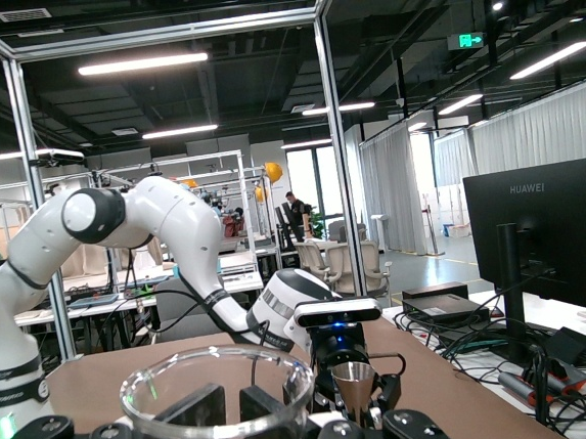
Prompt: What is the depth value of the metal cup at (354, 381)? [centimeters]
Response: The depth is 46.0 centimeters.

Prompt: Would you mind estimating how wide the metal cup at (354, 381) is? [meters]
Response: About 0.041 meters, judging by the image.

